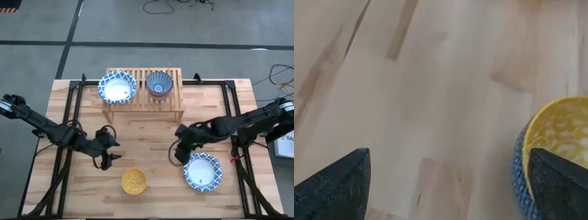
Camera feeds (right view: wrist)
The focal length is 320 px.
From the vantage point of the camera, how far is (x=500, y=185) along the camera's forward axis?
0.858 ft

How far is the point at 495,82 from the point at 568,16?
141 millimetres

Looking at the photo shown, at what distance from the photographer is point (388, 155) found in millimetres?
249

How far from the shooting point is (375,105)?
10.41 inches

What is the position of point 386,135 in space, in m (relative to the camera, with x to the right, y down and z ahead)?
(-0.044, 0.020, 0.256)

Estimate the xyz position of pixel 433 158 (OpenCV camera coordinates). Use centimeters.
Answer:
(-0.7, 3.9, 25.7)

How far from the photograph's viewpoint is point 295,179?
223mm

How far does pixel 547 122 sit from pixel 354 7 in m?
0.204

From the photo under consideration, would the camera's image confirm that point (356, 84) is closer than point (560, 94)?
Yes

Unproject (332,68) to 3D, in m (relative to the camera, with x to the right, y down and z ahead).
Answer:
(-0.093, -0.036, 0.270)

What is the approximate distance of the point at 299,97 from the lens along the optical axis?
25.1cm

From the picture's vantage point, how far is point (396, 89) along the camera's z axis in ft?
0.907

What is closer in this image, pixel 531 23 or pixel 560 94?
pixel 560 94

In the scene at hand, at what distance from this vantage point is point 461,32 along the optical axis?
32.4 cm

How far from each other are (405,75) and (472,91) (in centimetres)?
6.3

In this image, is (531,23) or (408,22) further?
(531,23)

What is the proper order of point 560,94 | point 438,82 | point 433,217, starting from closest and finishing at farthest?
point 433,217, point 438,82, point 560,94

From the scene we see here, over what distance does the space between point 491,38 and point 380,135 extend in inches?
6.15

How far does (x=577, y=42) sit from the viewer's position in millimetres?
359

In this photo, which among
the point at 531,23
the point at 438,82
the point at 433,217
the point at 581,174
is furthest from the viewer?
the point at 531,23

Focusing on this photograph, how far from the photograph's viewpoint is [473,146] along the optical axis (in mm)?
271

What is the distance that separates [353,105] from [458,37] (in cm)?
12.8

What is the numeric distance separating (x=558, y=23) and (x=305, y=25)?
266 millimetres
